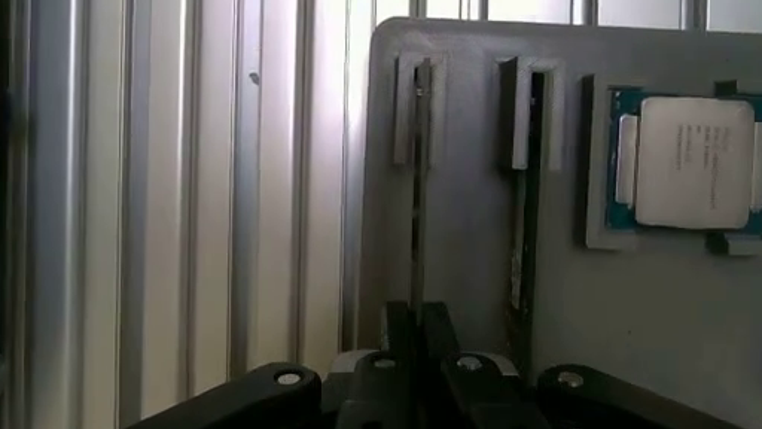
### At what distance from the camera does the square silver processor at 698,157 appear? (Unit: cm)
Maybe 18.7 centimetres.

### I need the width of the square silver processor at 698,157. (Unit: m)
It's about 0.038 metres across.

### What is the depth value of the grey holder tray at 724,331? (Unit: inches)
That's 7.9 inches.

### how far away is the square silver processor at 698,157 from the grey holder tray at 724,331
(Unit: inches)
My estimate is 2.5 inches.

